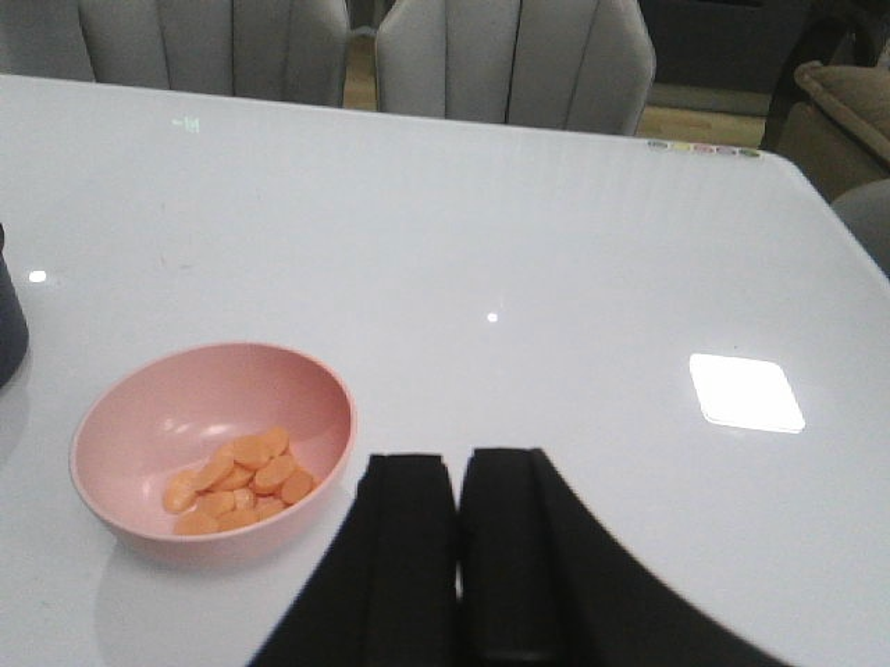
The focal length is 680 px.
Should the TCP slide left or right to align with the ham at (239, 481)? left
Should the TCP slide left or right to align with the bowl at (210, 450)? left
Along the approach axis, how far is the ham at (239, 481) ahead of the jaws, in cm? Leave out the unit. 21.3
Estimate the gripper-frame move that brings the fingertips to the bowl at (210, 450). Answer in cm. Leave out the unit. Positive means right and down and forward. -13.3, 13.2, 23.3
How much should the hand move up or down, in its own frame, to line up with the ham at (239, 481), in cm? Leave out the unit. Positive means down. 13.9
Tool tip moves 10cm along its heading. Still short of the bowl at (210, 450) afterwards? Yes
